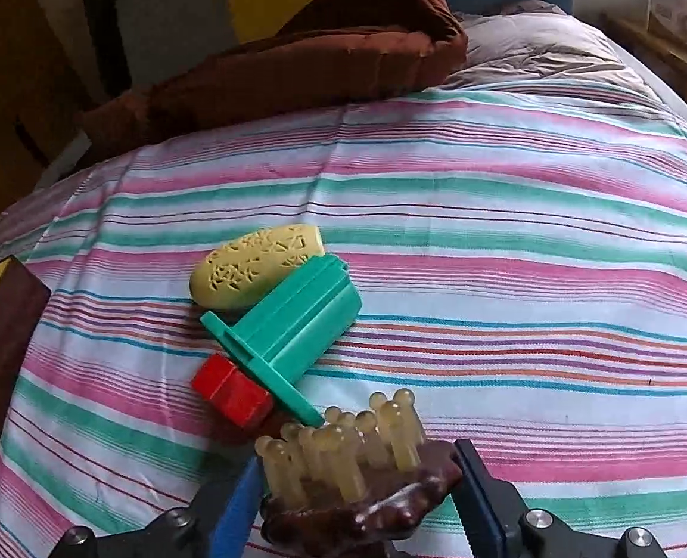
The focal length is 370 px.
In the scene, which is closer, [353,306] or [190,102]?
[353,306]

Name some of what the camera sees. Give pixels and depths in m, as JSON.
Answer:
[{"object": "red block", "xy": [232, 391], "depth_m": 0.118}, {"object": "brown blanket", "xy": [300, 57], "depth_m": 0.280}]

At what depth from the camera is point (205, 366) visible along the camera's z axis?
124 mm

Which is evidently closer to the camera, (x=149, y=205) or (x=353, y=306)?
(x=353, y=306)

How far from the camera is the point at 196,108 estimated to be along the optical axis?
0.337m

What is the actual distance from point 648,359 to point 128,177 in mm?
430

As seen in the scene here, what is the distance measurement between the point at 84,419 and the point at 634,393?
0.939 feet

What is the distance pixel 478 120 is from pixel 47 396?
37.1 cm

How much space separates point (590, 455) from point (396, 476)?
8.9 cm

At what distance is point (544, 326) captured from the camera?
0.487 feet

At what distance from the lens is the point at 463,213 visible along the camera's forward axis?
0.201 metres

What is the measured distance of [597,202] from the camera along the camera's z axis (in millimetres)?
189

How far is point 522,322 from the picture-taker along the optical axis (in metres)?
0.153

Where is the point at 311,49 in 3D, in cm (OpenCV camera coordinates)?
(-2.9, -20.4, 27.6)

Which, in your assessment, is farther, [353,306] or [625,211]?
[625,211]

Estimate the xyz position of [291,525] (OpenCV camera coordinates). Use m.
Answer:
(-0.014, 0.063, 0.079)

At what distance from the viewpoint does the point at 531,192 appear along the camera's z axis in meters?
0.202

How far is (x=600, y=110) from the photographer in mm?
263
